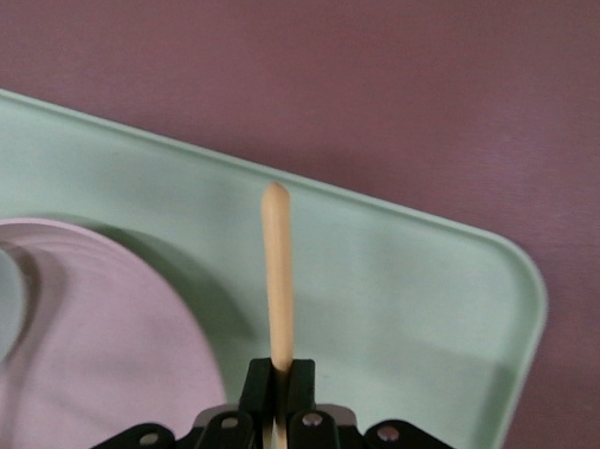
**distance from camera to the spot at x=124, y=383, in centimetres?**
24.5

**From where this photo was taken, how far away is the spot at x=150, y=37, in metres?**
0.236

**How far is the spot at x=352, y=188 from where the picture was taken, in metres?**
0.222

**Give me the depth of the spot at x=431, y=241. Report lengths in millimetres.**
215

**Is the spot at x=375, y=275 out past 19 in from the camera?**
no

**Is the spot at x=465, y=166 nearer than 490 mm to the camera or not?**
yes

